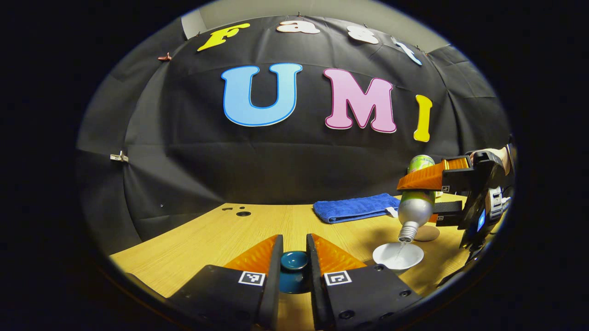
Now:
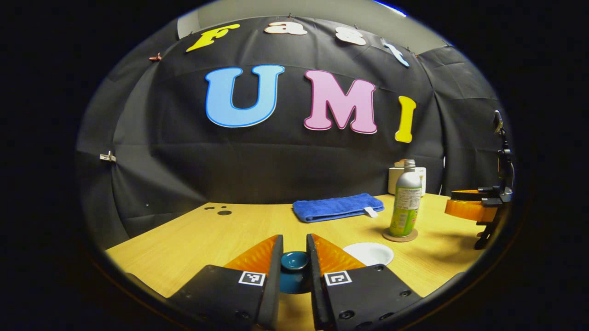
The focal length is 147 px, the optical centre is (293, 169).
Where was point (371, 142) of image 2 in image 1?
[391, 141]
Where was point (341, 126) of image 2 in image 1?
[362, 125]
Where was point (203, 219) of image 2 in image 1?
[221, 220]
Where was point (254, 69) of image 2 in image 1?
[271, 67]
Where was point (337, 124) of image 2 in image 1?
[357, 123]
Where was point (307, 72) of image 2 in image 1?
[326, 71]
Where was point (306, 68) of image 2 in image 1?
[324, 67]
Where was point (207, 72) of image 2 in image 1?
[223, 71]
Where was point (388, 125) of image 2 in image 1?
[406, 124]
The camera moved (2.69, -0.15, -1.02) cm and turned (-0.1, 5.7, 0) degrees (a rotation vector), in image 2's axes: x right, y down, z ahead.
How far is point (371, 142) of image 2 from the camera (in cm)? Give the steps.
Match in image 1: (391, 141)
Lens distortion: too large to triangulate
Depth ≈ 61.4 cm
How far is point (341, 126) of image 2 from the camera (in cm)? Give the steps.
Match in image 1: (362, 125)
Lens distortion: too large to triangulate
Depth ≈ 57.4 cm
